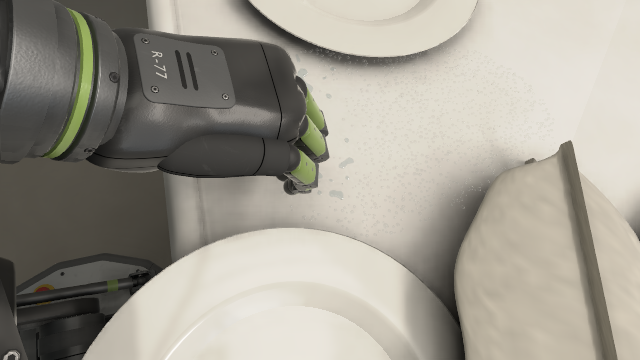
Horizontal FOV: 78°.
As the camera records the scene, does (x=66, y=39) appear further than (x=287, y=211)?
No

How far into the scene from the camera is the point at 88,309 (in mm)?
813

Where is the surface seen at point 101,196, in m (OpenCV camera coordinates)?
(-0.678, 0.051, 1.229)

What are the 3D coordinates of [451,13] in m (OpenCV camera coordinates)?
(0.136, -0.172, 0.409)

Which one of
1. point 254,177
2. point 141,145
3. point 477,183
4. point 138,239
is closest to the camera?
point 141,145

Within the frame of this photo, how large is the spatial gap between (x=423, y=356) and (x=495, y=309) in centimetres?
6.1

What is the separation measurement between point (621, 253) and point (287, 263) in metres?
0.275

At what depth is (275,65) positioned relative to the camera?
20.6cm

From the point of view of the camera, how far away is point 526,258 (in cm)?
28.9

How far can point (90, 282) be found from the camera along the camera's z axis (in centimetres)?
91.2

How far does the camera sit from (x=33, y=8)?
0.410ft

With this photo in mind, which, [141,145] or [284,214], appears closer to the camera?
[141,145]

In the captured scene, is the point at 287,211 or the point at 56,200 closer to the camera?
the point at 287,211

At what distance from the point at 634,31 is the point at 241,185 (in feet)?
1.626

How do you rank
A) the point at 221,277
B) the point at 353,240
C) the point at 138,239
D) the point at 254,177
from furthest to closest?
1. the point at 138,239
2. the point at 254,177
3. the point at 353,240
4. the point at 221,277

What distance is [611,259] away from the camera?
12.51 inches

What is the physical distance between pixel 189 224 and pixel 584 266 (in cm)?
29.9

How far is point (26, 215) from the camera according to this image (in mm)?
1174

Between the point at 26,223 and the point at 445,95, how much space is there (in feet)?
4.179

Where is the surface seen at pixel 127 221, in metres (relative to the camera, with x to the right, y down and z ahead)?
(-0.590, 0.127, 1.214)

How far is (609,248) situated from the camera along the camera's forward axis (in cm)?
32.2

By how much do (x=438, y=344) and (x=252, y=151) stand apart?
20.4 centimetres

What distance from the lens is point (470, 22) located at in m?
0.432
